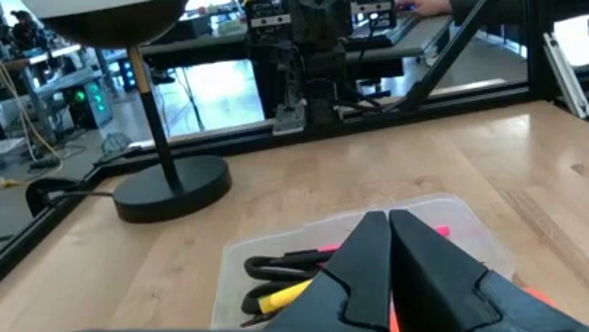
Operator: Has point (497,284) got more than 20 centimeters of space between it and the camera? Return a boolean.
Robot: false
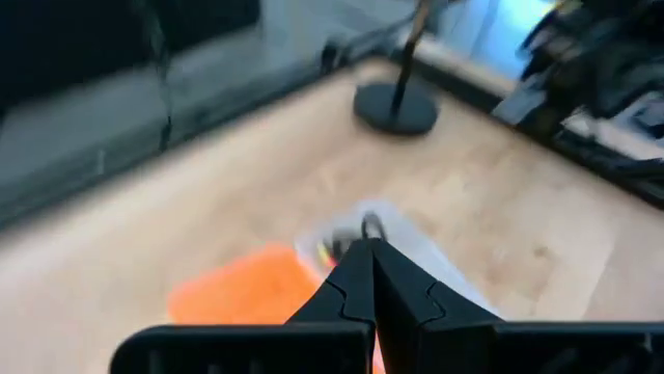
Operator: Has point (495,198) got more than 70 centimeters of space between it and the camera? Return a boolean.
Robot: false
